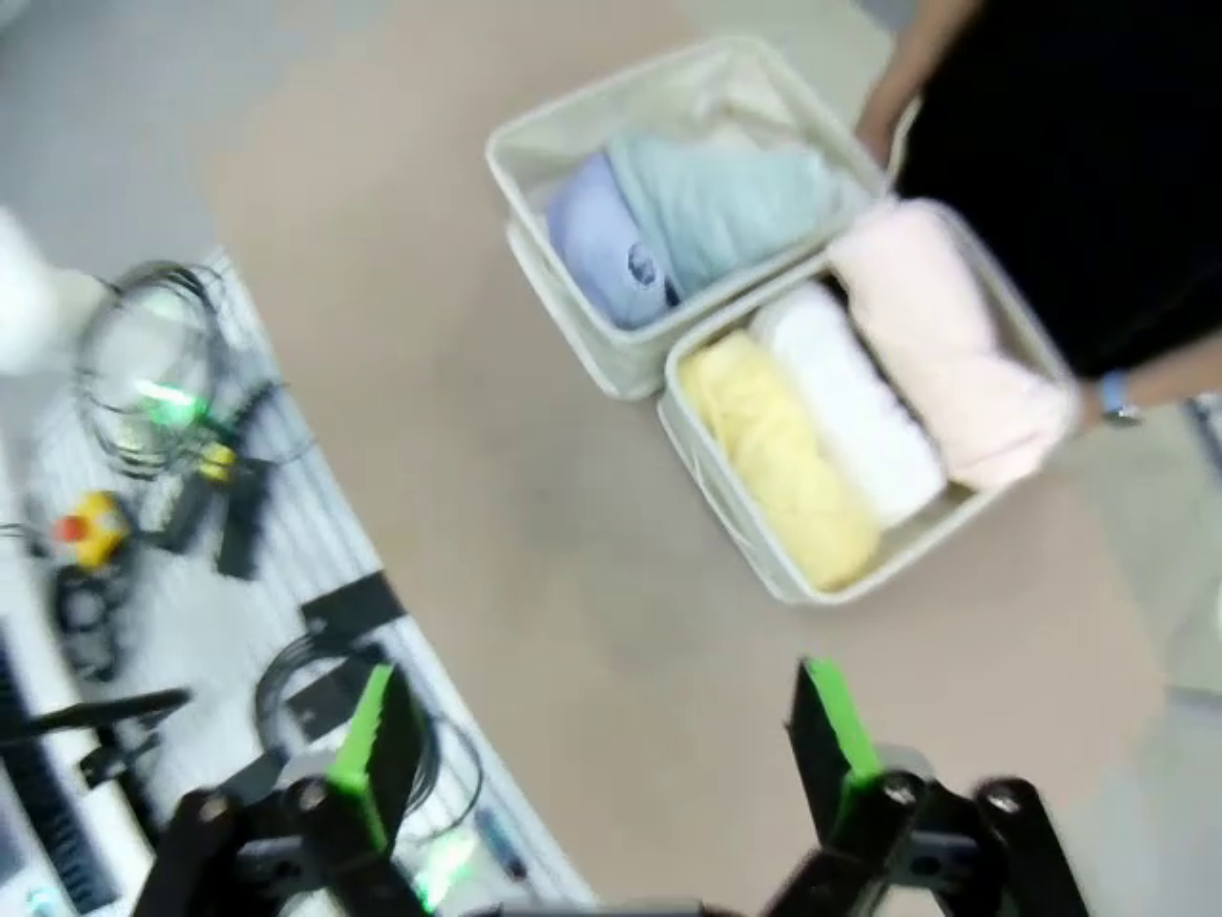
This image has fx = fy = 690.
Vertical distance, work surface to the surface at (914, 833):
50 cm
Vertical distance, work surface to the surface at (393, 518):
0 cm
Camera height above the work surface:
60 cm
